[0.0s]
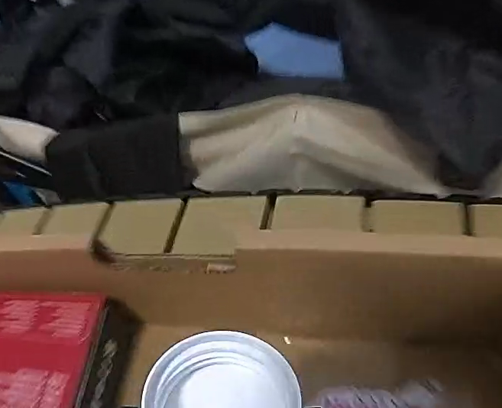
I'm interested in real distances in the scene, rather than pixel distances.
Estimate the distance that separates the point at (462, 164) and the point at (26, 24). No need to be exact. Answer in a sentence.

The vector from the point at (462, 164) to the point at (26, 24) has a length of 18 inches.

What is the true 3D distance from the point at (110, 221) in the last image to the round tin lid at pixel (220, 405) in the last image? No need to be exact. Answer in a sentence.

As the crow flies, the point at (110, 221) in the last image to the round tin lid at pixel (220, 405) in the last image is 9 inches.

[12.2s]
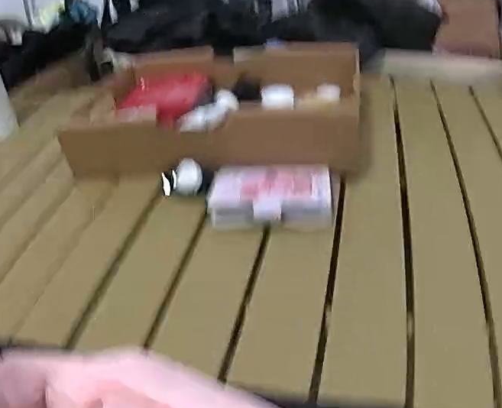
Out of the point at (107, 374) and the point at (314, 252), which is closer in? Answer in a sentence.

Of the point at (107, 374) and the point at (314, 252), the camera is closer to the point at (107, 374).

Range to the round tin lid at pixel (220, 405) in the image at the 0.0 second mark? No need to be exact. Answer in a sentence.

The scene depth at the round tin lid at pixel (220, 405) in the image at the 0.0 second mark is 4 inches.

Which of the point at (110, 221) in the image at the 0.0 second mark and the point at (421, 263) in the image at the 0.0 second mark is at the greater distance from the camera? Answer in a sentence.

Of the two, the point at (110, 221) in the image at the 0.0 second mark and the point at (421, 263) in the image at the 0.0 second mark, the farther is the point at (110, 221) in the image at the 0.0 second mark.

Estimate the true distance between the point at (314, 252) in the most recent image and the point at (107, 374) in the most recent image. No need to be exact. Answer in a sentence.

Measured in 3D, the distance from the point at (314, 252) in the most recent image to the point at (107, 374) in the most recent image is 8 inches.

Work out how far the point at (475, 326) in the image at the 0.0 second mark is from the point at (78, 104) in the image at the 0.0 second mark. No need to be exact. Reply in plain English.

Straight-line distance, the point at (475, 326) in the image at the 0.0 second mark to the point at (78, 104) in the image at the 0.0 second mark: 16 inches.

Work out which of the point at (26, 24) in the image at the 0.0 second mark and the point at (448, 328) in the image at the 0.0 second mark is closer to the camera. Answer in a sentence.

Between the point at (26, 24) in the image at the 0.0 second mark and the point at (448, 328) in the image at the 0.0 second mark, the one that comes first in depth is the point at (448, 328) in the image at the 0.0 second mark.

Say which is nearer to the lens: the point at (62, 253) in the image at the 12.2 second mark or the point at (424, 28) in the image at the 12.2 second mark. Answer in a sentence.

Of the point at (62, 253) in the image at the 12.2 second mark and the point at (424, 28) in the image at the 12.2 second mark, the shallower in depth is the point at (62, 253) in the image at the 12.2 second mark.

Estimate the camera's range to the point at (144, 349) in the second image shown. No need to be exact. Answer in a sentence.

The point at (144, 349) in the second image shown is at a depth of 12 inches.

